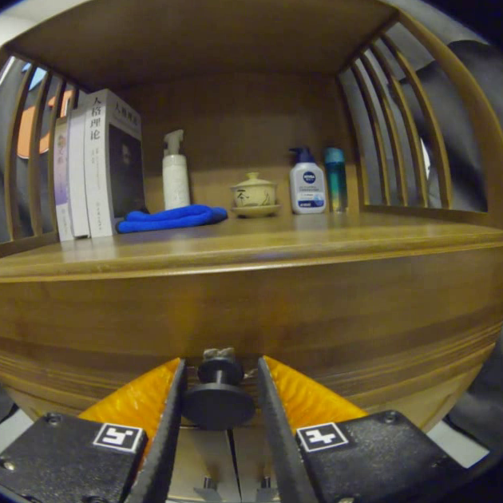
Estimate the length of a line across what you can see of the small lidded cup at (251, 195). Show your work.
Real span ≈ 7.0 cm
Opposite edges: (232, 195), (275, 195)
Span in the image = 275 - 232 = 43 px
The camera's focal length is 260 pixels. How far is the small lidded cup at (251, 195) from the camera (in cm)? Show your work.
Distance = focal length × real span / span in the image = 260 × 7.0 / 43 = 42.3 cm
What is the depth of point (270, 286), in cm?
13.1
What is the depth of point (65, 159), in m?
0.309
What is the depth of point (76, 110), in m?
0.283
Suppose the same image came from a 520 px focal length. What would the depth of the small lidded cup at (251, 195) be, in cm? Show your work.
Distance = focal length × real span / span in the image = 520 × 7.0 / 43 = 84.7 cm
